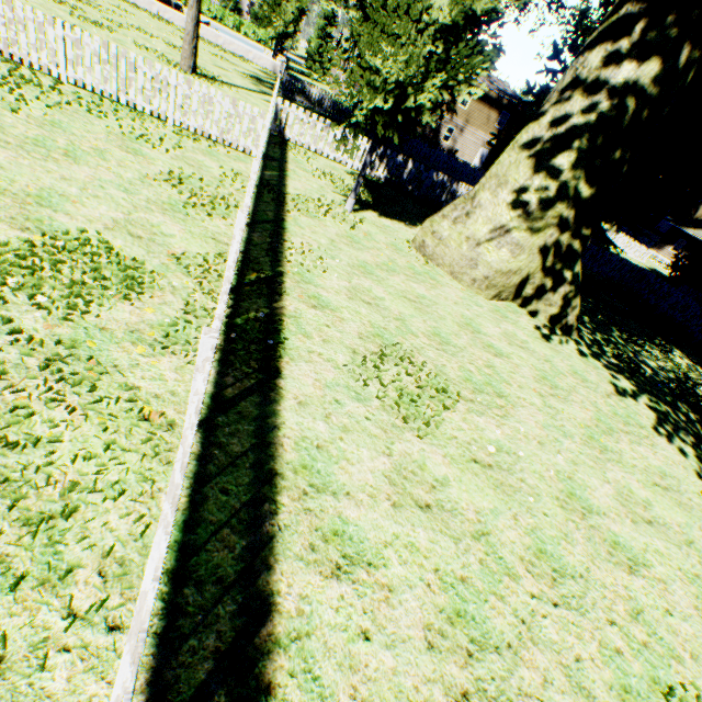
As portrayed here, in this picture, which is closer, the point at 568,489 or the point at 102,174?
the point at 568,489

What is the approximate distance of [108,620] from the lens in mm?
2289

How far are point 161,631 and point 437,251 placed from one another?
9617 mm

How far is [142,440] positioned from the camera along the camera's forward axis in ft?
10.4

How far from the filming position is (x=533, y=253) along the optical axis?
29.9 feet

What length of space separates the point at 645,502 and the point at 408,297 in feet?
17.8

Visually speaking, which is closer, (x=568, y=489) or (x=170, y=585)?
(x=170, y=585)

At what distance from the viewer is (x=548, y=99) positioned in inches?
324

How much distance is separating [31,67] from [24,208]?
290 inches

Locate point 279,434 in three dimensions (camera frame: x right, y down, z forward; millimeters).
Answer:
(-787, 919, 3844)

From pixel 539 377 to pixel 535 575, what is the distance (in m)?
4.51

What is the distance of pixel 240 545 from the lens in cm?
291

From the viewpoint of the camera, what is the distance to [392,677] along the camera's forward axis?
8.73ft

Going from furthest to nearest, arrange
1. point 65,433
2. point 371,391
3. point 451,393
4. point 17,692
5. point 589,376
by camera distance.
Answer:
point 589,376 > point 451,393 > point 371,391 > point 65,433 > point 17,692

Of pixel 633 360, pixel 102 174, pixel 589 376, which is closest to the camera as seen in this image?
pixel 102 174

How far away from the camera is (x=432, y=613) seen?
311cm

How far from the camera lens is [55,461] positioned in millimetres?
2828

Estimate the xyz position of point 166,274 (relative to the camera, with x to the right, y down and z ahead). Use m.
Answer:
(-2.67, -1.10, 5.07)

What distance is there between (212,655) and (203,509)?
39.2 inches

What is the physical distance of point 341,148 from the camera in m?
14.4

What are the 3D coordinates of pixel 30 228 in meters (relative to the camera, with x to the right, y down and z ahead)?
(-4.26, -1.63, 4.66)

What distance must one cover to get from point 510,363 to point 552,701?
543 centimetres

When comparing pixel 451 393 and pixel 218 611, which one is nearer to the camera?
pixel 218 611
